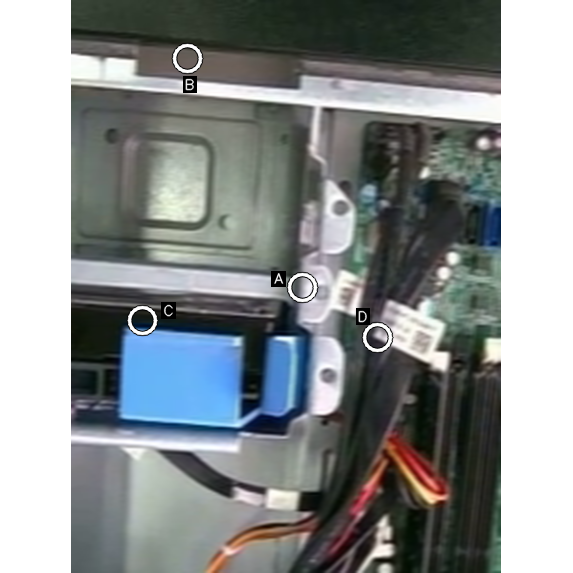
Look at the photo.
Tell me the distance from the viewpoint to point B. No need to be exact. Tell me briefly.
6 in.
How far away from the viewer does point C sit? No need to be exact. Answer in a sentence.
Point C sits about 7 in away.
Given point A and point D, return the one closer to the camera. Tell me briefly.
Point A, it seems.
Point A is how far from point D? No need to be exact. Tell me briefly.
Close to 3 in.
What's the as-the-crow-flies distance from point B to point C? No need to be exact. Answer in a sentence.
They're about 2 in apart.
